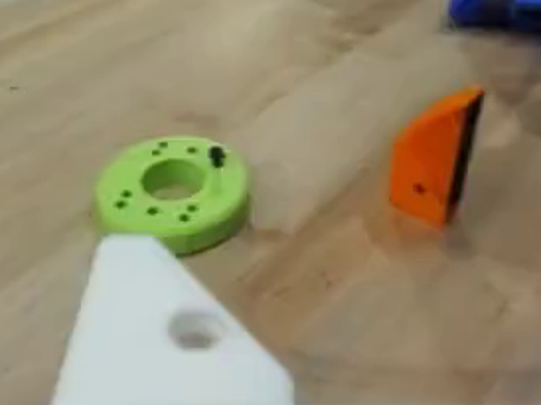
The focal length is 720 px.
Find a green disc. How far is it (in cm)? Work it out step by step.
Location: (172, 186)
Endpoints: (95, 195), (247, 195)
Span in pixels = 247 - 95 = 152 px
Physical span: about 8.7 cm
Depth = focal length * physical span / span in pixels = 720 * 8.7 / 152 = 41.2 cm
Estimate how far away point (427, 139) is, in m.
0.393
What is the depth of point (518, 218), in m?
0.430
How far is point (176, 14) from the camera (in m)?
0.627
